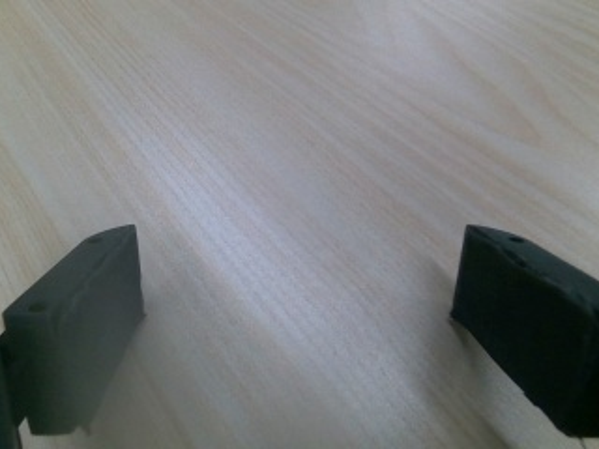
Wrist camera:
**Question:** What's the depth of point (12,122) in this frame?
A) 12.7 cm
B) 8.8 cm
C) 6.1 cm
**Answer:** A

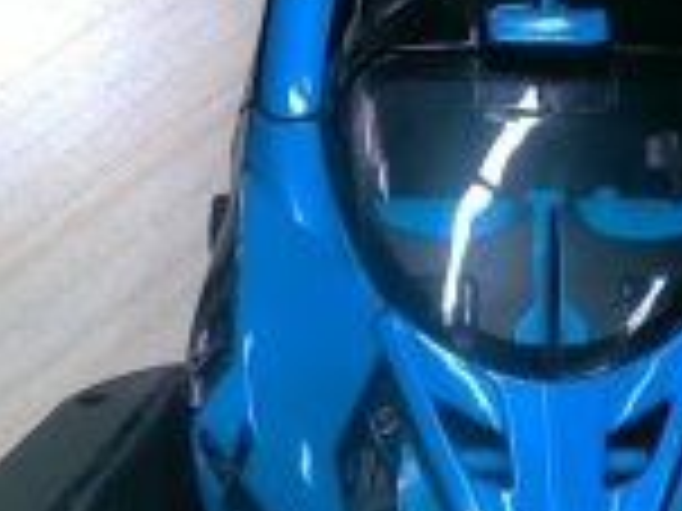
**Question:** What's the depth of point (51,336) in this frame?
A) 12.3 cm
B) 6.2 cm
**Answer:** A

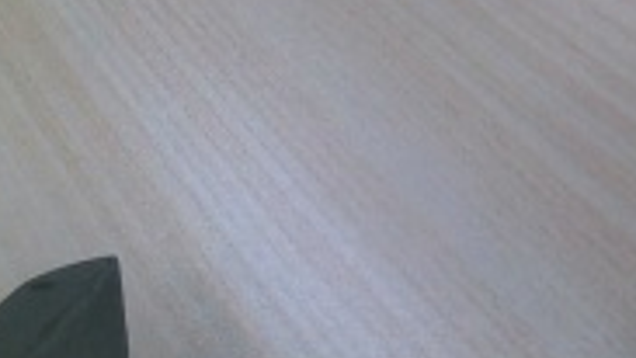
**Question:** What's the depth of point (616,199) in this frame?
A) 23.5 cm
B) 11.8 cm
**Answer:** B

